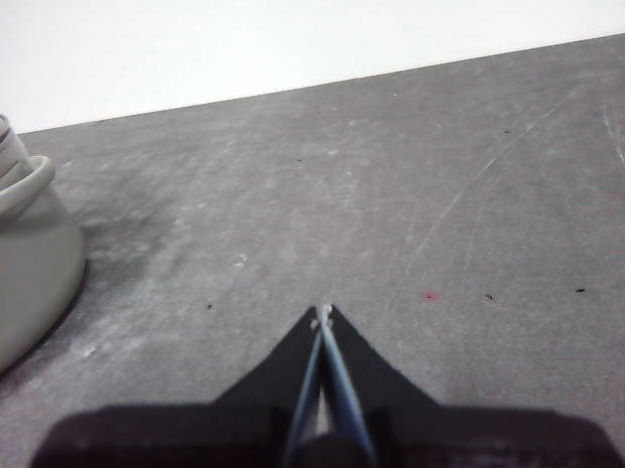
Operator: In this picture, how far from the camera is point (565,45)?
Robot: 65.6 cm
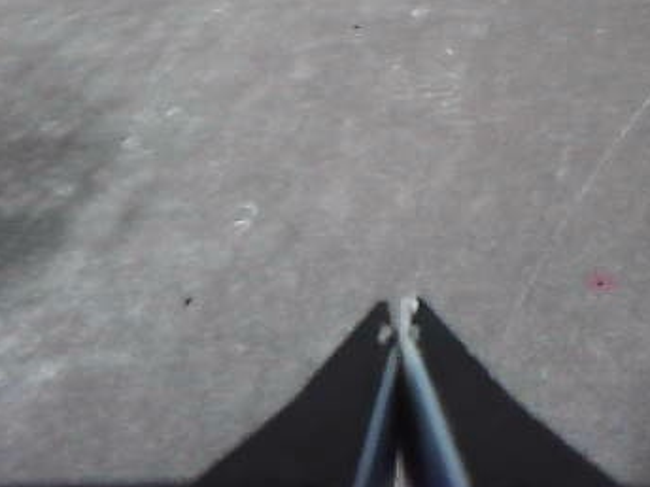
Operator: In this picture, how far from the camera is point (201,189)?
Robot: 40.8 cm
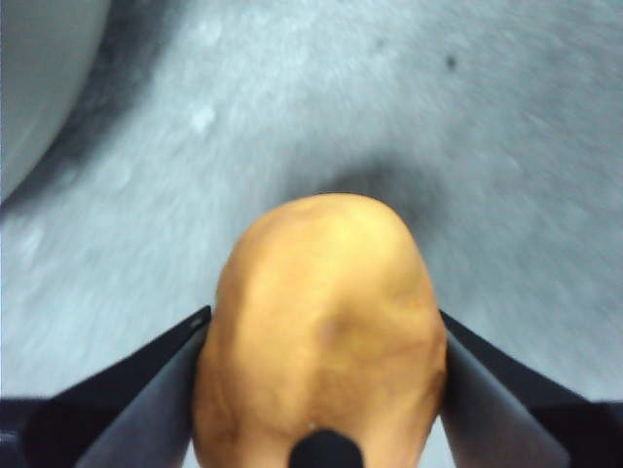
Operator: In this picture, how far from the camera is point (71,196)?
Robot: 16.8 cm
